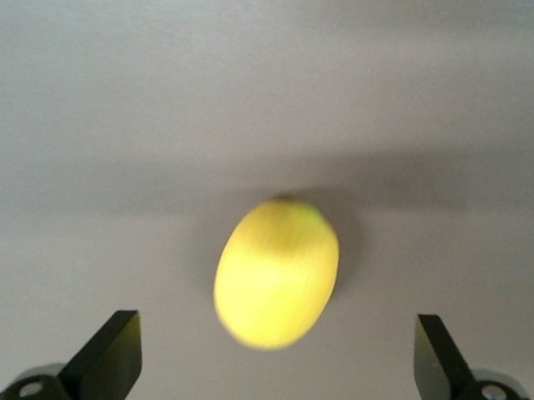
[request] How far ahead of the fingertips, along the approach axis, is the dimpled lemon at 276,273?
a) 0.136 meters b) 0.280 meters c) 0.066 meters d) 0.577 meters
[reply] c
